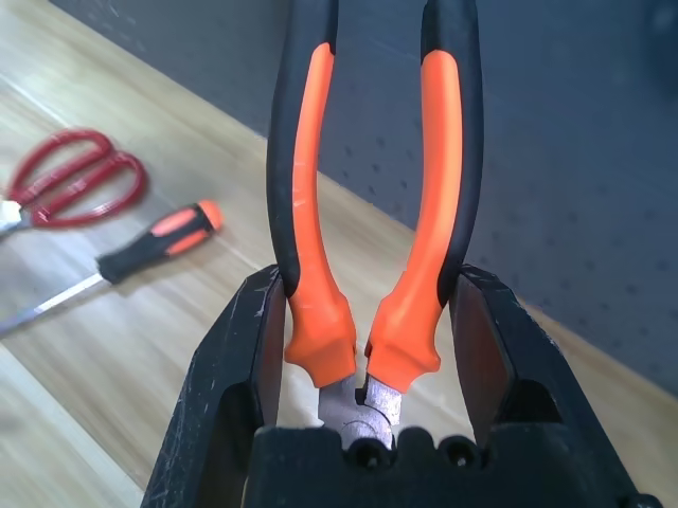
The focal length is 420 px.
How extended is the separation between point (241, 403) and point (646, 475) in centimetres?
26.4

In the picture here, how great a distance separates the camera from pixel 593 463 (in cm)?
6.4

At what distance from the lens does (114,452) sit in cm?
22.3

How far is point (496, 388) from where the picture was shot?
3.39 inches

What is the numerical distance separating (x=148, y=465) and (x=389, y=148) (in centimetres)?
22.9

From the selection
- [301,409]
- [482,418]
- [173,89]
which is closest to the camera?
[482,418]

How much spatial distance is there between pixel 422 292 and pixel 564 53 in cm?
13.4

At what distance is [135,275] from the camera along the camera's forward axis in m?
0.282

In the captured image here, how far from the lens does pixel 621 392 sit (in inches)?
10.04

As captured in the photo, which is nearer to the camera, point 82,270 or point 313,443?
point 313,443

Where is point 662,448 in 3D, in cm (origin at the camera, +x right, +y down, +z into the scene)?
(18.9, 11.2, 24.0)

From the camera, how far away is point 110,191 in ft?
1.062

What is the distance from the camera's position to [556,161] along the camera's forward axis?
0.204 metres

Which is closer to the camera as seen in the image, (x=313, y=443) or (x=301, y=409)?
(x=313, y=443)

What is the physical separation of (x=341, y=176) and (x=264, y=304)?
227 mm

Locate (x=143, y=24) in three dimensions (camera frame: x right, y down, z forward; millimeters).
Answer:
(-161, -194, 349)

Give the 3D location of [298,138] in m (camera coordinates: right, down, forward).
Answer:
(-0.009, -0.030, 0.107)

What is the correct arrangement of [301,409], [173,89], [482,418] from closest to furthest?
[482,418]
[301,409]
[173,89]

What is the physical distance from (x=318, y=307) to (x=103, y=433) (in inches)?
7.48

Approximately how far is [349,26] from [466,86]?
0.494ft

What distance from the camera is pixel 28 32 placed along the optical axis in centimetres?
41.7

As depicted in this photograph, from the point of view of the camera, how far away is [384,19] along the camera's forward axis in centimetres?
21.3

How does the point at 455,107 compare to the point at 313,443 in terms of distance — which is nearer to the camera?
the point at 313,443
